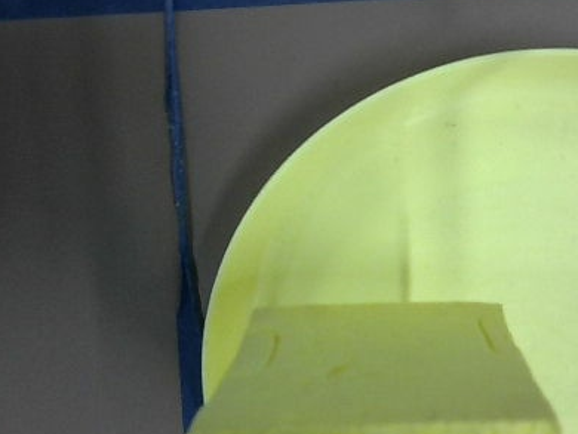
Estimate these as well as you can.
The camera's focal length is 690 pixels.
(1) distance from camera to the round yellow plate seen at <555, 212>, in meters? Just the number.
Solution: 0.197
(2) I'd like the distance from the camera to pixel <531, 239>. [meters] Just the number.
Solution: 0.200
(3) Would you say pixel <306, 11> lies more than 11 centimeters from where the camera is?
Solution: Yes.
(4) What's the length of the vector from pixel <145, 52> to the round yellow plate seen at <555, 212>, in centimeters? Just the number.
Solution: 13.2
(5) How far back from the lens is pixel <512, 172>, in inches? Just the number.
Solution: 7.8
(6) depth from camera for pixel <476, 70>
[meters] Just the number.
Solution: 0.187
